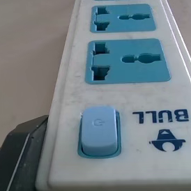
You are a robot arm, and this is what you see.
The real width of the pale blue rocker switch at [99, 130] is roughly 12 mm.
